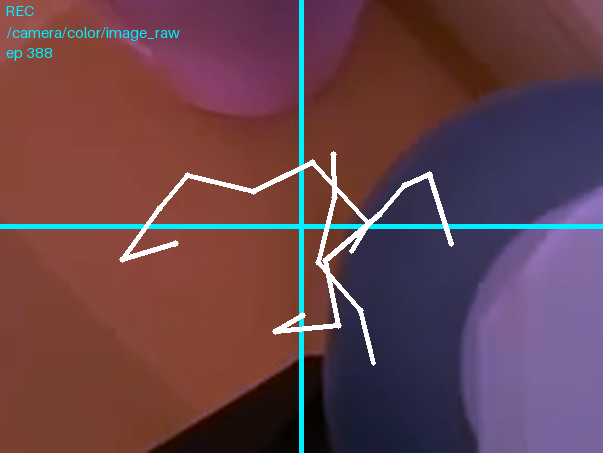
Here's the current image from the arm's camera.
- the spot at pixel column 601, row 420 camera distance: 5 cm.
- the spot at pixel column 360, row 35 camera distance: 21 cm.
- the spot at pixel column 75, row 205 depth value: 21 cm.
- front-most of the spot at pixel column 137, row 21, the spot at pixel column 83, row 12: The spot at pixel column 137, row 21.
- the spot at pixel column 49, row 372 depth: 21 cm.
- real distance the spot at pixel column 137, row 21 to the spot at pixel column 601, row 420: 9 cm.
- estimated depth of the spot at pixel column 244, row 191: 21 cm.
